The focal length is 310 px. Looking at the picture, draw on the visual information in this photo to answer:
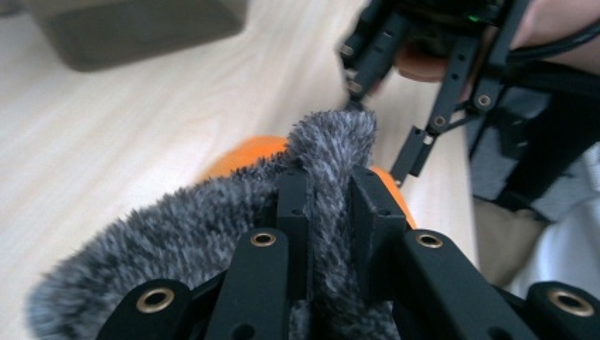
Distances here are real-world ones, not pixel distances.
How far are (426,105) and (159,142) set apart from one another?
268mm

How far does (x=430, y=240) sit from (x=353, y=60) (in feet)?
0.420

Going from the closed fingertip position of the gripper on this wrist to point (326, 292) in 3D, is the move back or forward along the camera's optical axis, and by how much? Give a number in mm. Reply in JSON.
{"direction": "back", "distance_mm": 29}

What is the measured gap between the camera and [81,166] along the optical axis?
0.231 metres

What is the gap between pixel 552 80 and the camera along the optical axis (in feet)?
1.022

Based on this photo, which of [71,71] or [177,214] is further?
[71,71]

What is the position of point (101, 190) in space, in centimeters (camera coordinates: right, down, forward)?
(-14.5, 1.5, 22.2)

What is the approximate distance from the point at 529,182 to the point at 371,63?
1.495 feet

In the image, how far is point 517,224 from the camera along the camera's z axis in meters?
0.366

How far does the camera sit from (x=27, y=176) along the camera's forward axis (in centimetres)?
22.1

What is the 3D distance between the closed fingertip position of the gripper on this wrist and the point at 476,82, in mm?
102

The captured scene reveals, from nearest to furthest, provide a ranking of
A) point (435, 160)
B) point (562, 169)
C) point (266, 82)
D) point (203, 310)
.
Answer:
point (203, 310) < point (435, 160) < point (266, 82) < point (562, 169)

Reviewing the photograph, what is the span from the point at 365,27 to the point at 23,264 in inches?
9.74

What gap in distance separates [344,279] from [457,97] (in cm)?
11.4

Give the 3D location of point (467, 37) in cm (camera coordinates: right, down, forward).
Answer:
(8.4, -6.7, 15.4)

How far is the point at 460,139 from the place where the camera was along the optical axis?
1.000ft

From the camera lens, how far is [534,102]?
1332 mm

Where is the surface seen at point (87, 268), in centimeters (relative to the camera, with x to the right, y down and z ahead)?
(-6.4, 3.0, 9.2)

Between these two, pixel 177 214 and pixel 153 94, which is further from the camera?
pixel 153 94

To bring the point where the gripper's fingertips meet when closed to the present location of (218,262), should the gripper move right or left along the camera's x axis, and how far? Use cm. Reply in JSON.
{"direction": "left", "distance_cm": 3.4}

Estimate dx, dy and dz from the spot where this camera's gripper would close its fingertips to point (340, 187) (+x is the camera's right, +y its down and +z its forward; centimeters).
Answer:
(0.3, -0.2, -1.7)

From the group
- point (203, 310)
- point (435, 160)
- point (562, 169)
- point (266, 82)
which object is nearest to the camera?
point (203, 310)

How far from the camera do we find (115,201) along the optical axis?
0.218 meters

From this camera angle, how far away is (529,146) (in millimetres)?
456

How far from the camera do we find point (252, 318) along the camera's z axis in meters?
0.049

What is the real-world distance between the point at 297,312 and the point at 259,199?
3.5 cm

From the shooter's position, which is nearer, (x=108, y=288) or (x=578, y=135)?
(x=108, y=288)
